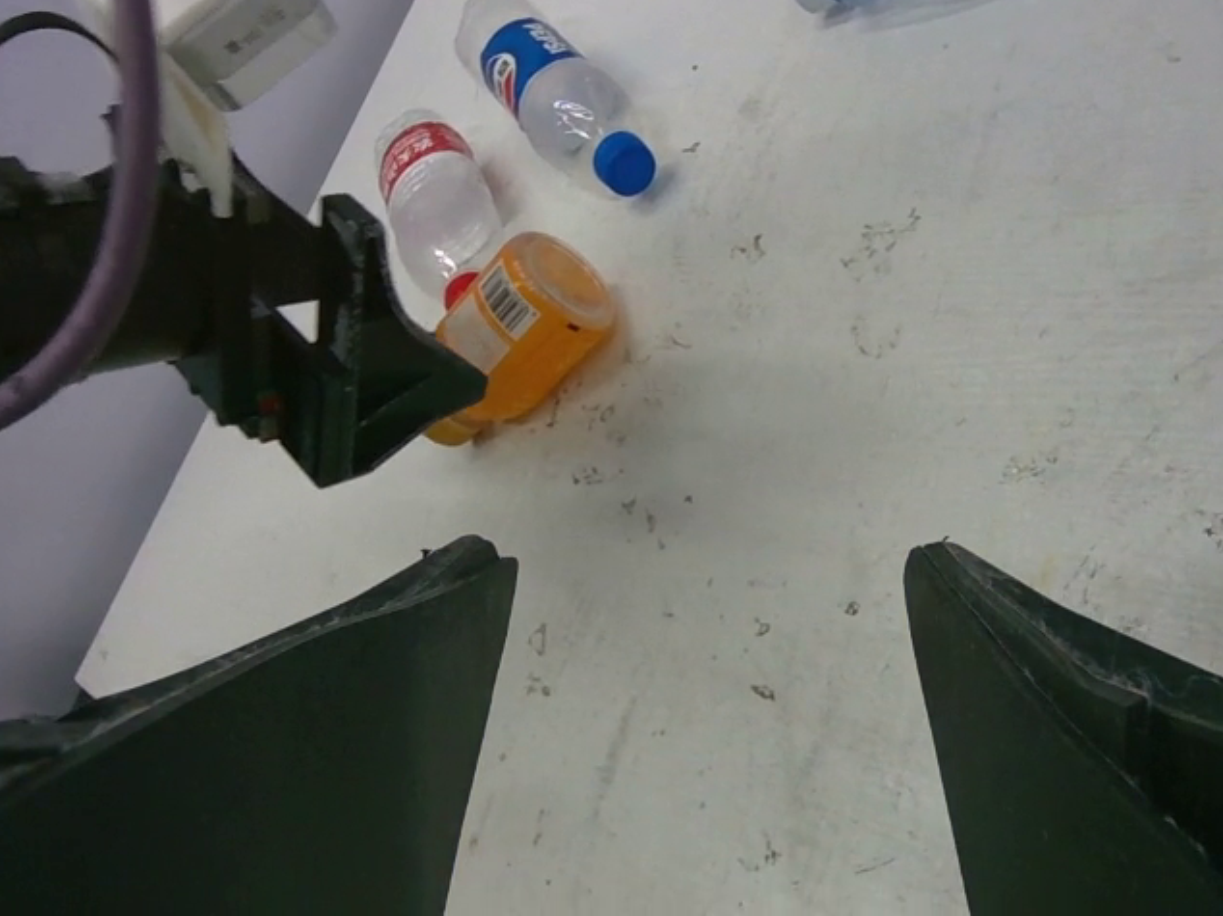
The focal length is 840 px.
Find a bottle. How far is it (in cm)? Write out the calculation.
Pixel: (568, 105)
Endpoints: (522, 128), (589, 62)
Size in the image = sqrt((589 - 522)^2 + (128 - 62)^2) = 94 px
Real size ≈ 5.4 cm
Distance = focal length * real size / size in the image = 840 * 5.4 / 94 = 48.3 cm
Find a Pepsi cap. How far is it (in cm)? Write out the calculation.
Pixel: (624, 162)
Endpoints: (603, 142), (646, 185)
Size in the image = sqrt((646 - 603)^2 + (185 - 142)^2) = 61 px
Real size ≈ 3.1 cm
Distance = focal length * real size / size in the image = 840 * 3.1 / 61 = 42.7 cm
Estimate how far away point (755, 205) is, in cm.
41.2
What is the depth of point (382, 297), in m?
0.27
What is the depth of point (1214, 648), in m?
0.23
